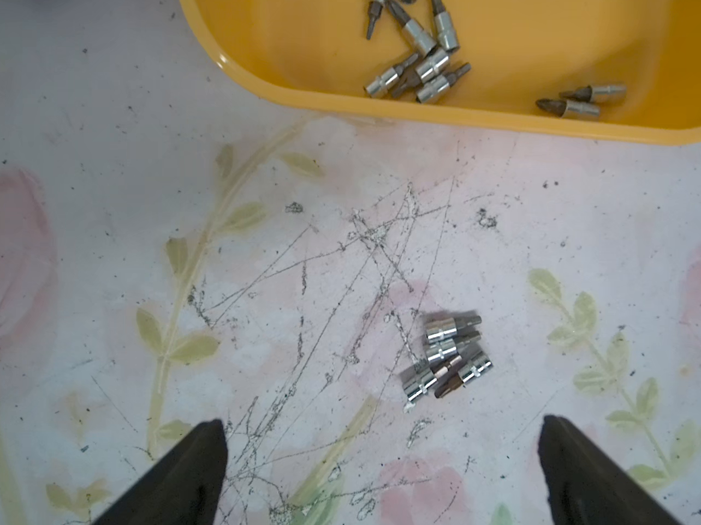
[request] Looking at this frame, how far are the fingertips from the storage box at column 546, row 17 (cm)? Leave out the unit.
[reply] 21.2
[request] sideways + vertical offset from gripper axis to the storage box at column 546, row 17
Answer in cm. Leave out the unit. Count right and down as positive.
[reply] (8.9, -9.7)
